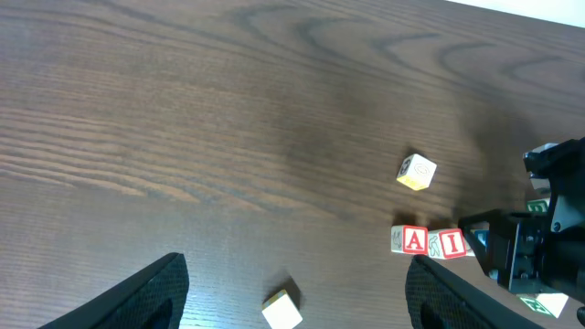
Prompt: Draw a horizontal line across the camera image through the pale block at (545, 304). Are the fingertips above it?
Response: yes

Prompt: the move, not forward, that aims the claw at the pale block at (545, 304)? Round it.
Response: right 11 in and down 8 in

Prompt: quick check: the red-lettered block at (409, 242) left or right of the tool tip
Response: right

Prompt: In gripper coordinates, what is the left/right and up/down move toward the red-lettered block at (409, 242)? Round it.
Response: right 5 in and down 6 in

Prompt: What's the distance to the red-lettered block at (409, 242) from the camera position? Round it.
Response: approx. 13 in

